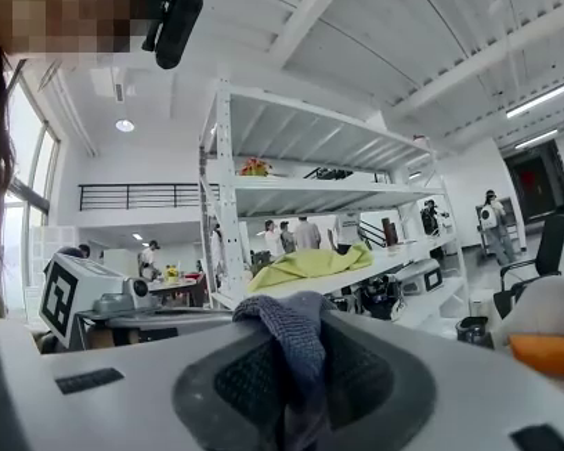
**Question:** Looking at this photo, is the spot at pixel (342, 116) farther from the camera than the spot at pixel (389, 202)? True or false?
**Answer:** false

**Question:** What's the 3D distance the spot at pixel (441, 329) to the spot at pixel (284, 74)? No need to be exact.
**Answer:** ~2.7 metres

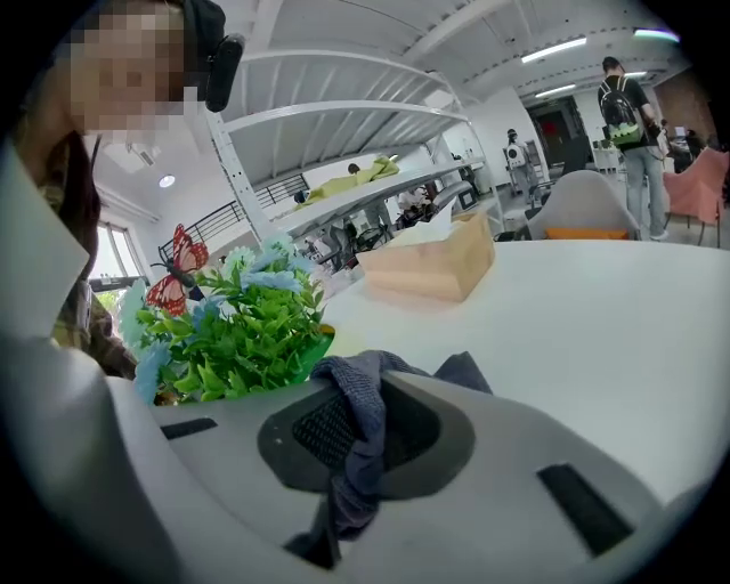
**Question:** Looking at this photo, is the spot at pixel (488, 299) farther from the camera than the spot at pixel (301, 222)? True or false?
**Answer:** false

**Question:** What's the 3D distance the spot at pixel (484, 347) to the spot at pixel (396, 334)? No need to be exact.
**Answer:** ~0.1 metres

